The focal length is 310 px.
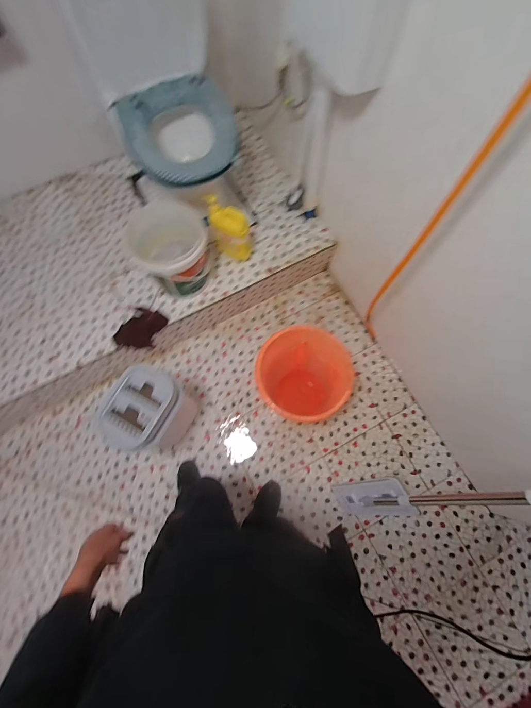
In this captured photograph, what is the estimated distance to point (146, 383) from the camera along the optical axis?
3.083 ft

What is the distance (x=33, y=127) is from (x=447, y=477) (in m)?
2.171

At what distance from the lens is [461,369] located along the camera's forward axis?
4.296 ft

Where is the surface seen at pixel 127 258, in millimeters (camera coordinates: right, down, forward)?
(-576, -398, 1309)

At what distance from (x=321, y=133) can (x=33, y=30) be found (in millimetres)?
1074

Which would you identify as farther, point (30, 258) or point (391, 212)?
point (30, 258)

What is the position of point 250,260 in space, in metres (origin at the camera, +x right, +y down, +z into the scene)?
(-0.063, -0.387, 1.296)

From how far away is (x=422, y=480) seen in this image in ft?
4.118

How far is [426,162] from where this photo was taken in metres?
0.791

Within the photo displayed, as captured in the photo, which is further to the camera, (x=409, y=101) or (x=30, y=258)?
(x=30, y=258)

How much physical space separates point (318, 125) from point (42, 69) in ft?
3.494

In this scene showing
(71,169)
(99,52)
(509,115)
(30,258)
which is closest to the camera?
(509,115)

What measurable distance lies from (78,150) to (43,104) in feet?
0.605

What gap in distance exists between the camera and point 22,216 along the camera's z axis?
1.378 meters

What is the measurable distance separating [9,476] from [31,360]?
1.590 ft

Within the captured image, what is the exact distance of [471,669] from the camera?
3.511 feet

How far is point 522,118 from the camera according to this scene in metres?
0.532

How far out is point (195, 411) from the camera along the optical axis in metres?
1.308

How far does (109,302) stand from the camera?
124.1 centimetres

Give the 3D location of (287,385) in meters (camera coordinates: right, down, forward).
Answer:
(0.083, 0.116, 1.160)

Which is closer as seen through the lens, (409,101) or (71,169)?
(409,101)

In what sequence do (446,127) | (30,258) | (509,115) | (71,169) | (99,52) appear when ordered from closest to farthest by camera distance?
(509,115) < (446,127) < (99,52) < (30,258) < (71,169)

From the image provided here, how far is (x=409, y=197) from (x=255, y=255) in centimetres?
61.2
